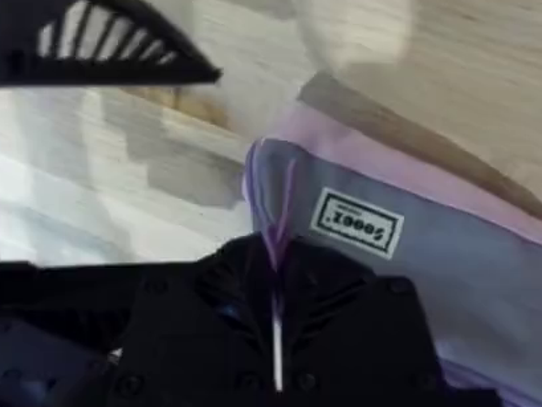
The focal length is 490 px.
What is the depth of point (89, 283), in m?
0.220
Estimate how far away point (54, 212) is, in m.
0.397
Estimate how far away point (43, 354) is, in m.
0.212
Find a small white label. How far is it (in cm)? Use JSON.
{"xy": [350, 220], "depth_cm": 22.0}
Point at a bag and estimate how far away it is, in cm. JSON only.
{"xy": [518, 279], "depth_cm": 22.4}
